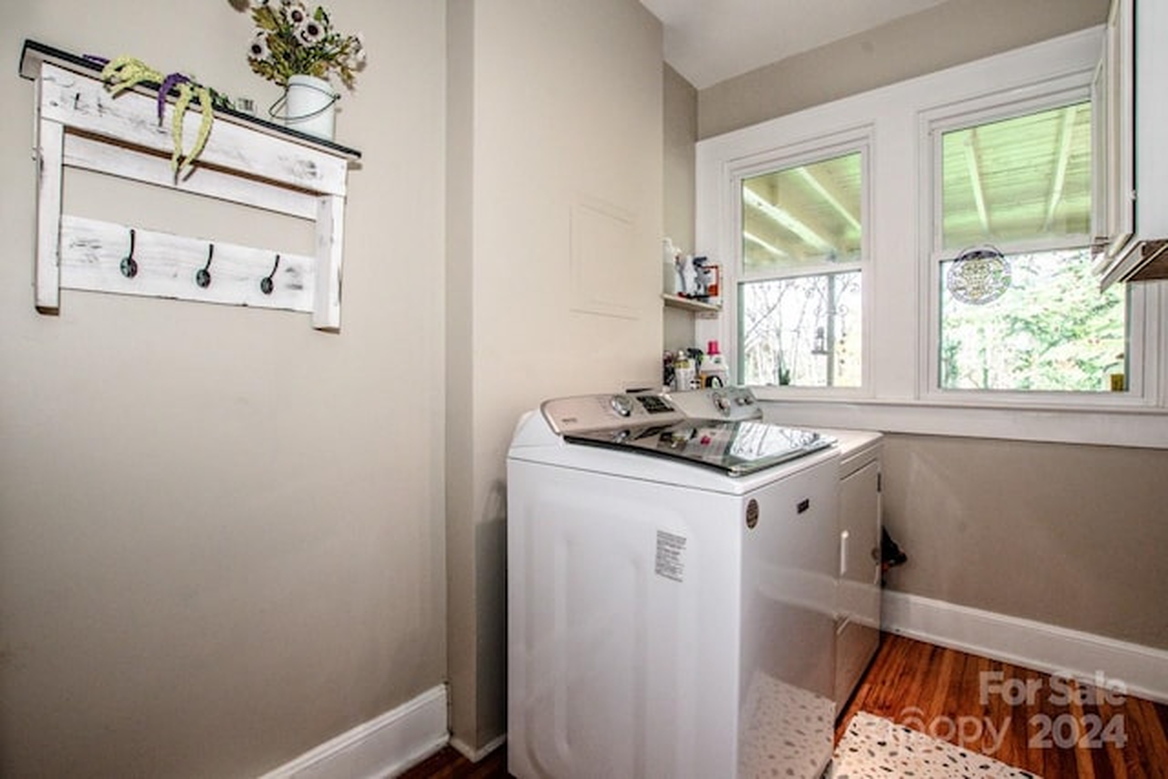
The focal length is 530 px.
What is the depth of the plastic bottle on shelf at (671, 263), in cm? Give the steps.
Opposite edges: (671, 239), (672, 295)
True size ≈ 26.6 cm
Size in pixels = √((672 - 671)² + (295 - 239)²) = 56 px
Distance from the camera = focal length × true size / size in pixels = 530 × 26.6 / 56 = 251.8 cm
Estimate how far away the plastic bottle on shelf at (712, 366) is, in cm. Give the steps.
Opposite edges: (713, 339), (713, 388)
True size ≈ 23.9 cm
Size in pixels = 388 - 339 = 49 px
Distance from the camera = focal length × true size / size in pixels = 530 × 23.9 / 49 = 258.5 cm
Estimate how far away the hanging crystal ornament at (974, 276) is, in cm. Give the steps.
Opposite edges: (945, 276), (1011, 276)
True size ≈ 27.6 cm
Size in pixels = 1011 - 945 = 66 px
Distance from the camera = focal length × true size / size in pixels = 530 × 27.6 / 66 = 221.6 cm
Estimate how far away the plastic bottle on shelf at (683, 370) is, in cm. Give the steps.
Opposite edges: (685, 349), (685, 391)
True size ≈ 19.2 cm
Size in pixels = 391 - 349 = 42 px
Distance from the camera = focal length × true size / size in pixels = 530 × 19.2 / 42 = 242.3 cm
